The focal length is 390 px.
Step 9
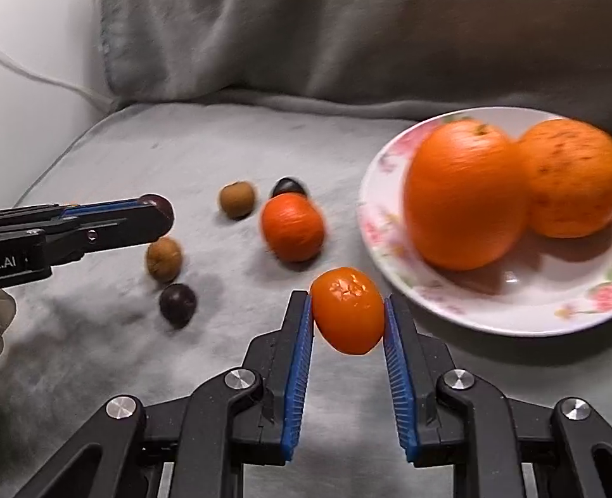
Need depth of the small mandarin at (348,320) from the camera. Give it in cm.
11.6 cm
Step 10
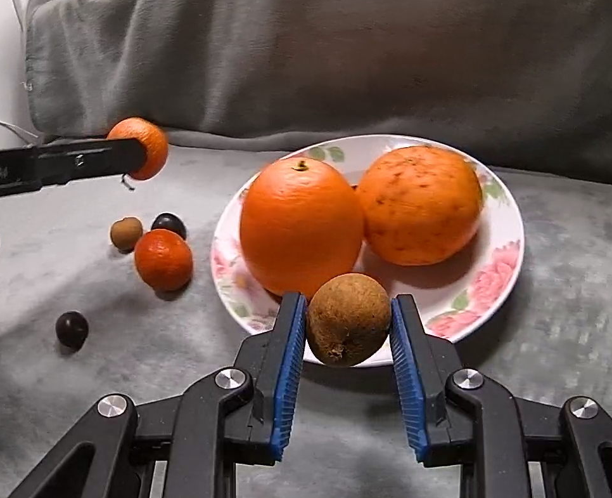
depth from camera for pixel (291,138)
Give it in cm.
33.9 cm
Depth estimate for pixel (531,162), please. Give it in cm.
25.9 cm
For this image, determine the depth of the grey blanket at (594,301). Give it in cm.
17.6 cm
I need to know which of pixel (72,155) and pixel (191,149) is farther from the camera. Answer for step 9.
pixel (72,155)
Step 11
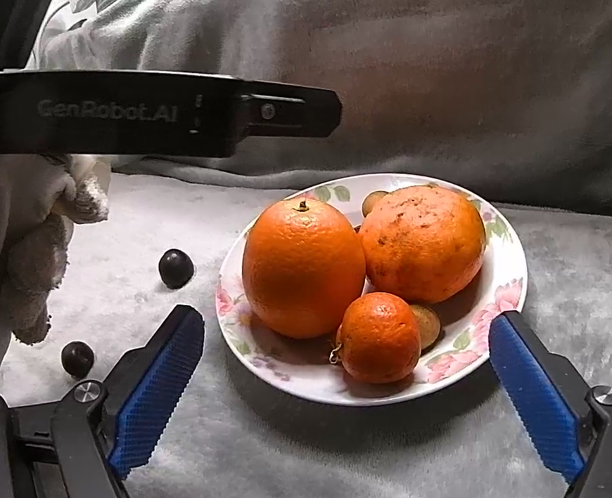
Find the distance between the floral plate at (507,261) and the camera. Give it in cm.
19.8 cm
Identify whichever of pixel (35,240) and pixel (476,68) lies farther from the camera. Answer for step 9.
pixel (476,68)
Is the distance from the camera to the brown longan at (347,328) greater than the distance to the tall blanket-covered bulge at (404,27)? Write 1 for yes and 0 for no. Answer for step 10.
0
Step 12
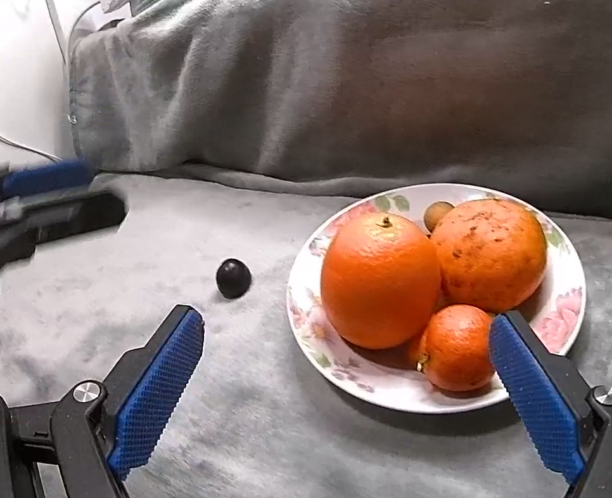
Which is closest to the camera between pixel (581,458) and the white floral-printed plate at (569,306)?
pixel (581,458)
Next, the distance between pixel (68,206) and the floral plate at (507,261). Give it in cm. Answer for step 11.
21.6 cm
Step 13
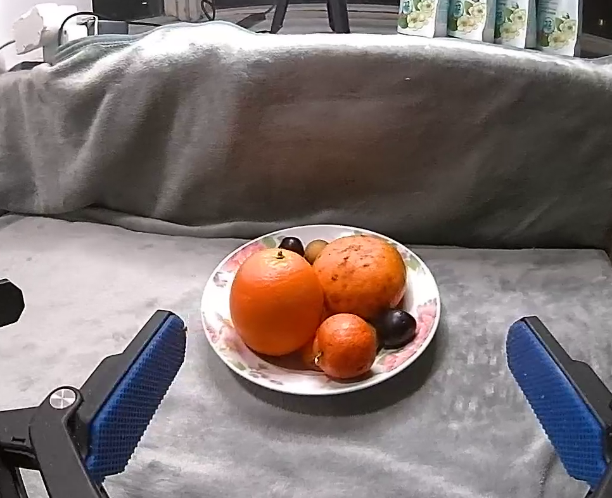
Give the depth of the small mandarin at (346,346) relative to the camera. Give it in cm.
22.1 cm
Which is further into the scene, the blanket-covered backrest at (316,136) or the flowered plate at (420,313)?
the blanket-covered backrest
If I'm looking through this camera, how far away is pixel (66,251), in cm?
39.2 cm
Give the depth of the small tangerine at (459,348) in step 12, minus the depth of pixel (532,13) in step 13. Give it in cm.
-20.7 cm
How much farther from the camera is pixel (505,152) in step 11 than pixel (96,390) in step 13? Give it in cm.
17.4 cm
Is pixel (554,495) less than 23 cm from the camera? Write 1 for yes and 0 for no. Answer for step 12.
1
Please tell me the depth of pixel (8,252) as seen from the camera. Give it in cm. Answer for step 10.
31.6 cm
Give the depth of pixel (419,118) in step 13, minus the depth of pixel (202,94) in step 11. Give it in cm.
21.9 cm
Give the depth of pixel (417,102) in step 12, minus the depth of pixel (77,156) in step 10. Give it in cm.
11.1 cm
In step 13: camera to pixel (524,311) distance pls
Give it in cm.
29.0 cm
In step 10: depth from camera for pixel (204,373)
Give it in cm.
20.0 cm
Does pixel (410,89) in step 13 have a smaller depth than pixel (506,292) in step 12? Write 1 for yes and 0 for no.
0
